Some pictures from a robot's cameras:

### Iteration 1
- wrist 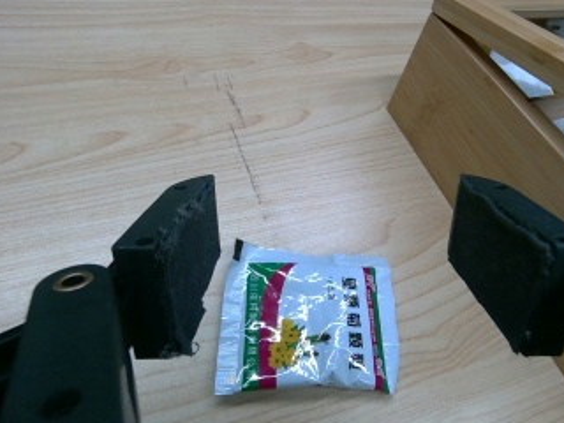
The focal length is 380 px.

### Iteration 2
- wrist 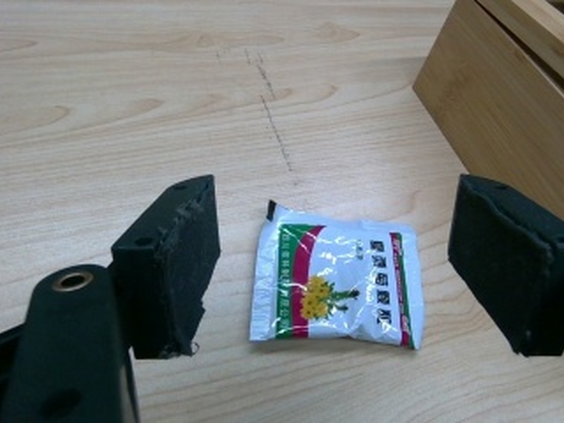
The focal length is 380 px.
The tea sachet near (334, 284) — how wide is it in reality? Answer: 8.1 cm
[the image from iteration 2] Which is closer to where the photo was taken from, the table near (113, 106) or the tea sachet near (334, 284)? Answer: the tea sachet
